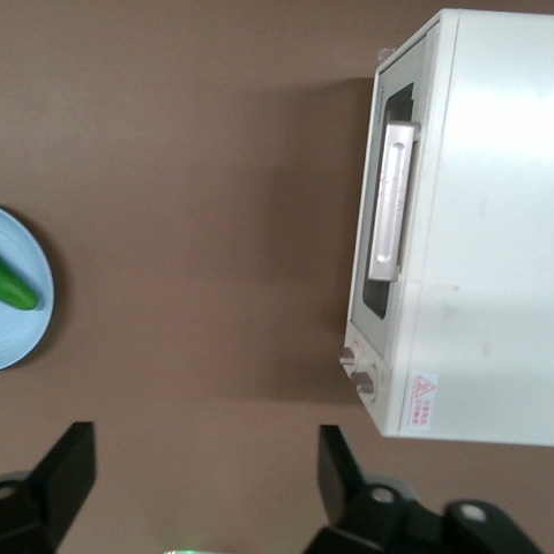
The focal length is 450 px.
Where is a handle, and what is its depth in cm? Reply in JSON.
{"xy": [399, 132], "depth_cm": 36.2}
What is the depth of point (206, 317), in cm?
58.9
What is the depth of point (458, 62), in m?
0.34
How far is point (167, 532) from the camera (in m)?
0.65
